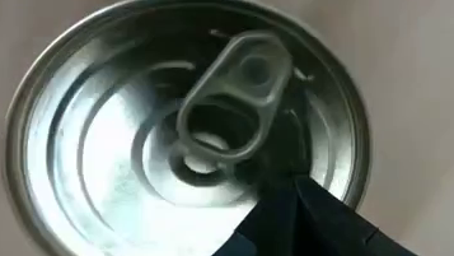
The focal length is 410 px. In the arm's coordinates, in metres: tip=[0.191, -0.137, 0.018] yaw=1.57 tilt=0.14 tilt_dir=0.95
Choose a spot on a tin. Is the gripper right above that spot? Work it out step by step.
Tin: at (190, 136)
Spot straight below the gripper: (280, 150)
Error right in the picture ≈ -0.028 m
Error up in the picture ≈ 0.007 m
Picture right, in the arm's axes = (cos(yaw), sin(yaw)) = (cos(1.57), sin(1.57)) = (0.001, 1.000)
Picture up, in the arm's axes = (-sin(yaw), cos(yaw)) = (-1.000, 0.001)
Move = error right × picture right + error up × picture up = -0.028 × (0.001, 1.000) + 0.007 × (-1.000, 0.001) = (-0.007, -0.028) m
Target = tip + move = (0.191, -0.137) + (-0.007, -0.028) = (0.184, -0.165) m
Length of the move = √((-0.007)² + (-0.028)²) = 0.029 m
Lined up (within 0.02 m)? 0.029 ≥ 0.02, so no
